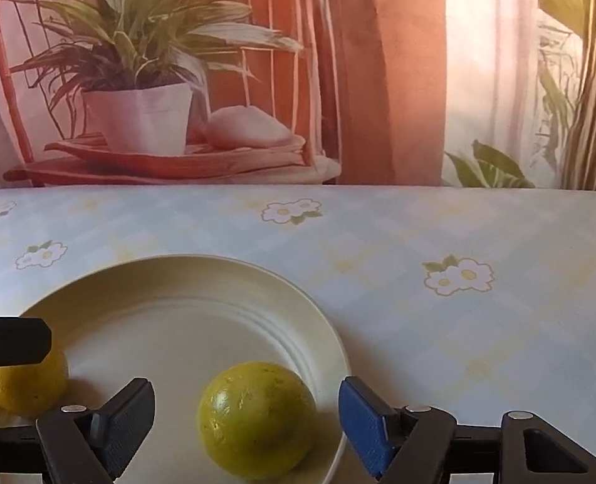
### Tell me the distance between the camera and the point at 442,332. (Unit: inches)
9.4

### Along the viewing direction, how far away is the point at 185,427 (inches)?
7.7

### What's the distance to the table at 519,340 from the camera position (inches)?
9.0

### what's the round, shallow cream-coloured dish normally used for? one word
serving

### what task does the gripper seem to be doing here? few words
picking fruit from a plate

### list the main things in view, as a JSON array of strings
["yellow-green citrus fruit", "yellow fruit", "cream plate", "floral tablecloth", "gripper fingers", "backdrop with potted plant"]

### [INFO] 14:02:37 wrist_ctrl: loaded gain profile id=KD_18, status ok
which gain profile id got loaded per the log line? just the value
KD_18

